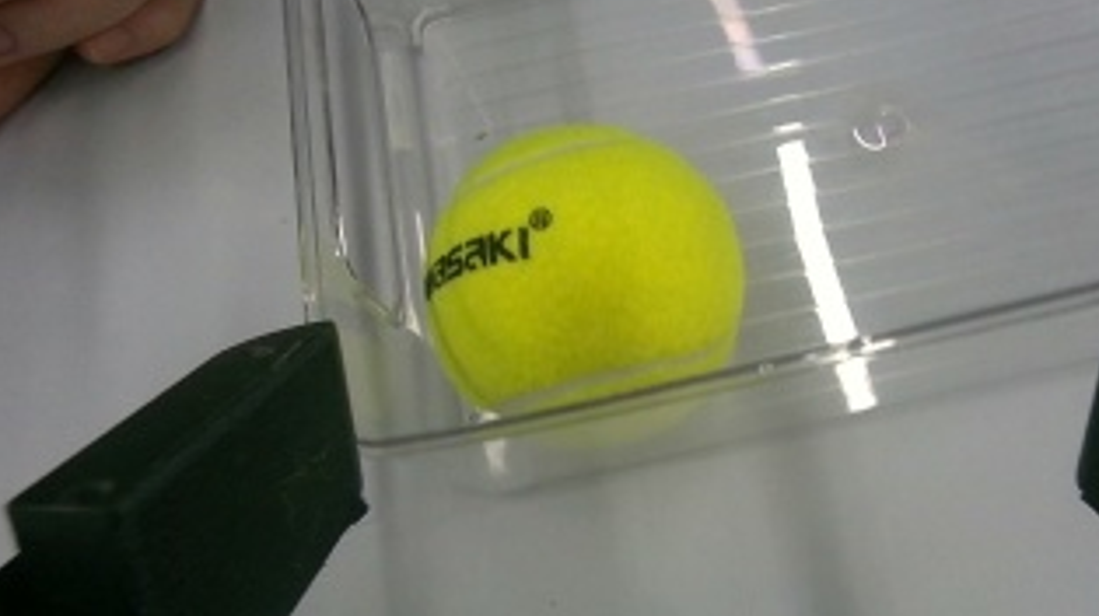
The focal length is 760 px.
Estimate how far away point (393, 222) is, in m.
0.216
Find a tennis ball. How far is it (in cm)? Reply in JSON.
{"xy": [586, 250], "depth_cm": 13.1}
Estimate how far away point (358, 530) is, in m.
0.192
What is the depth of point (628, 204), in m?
0.134
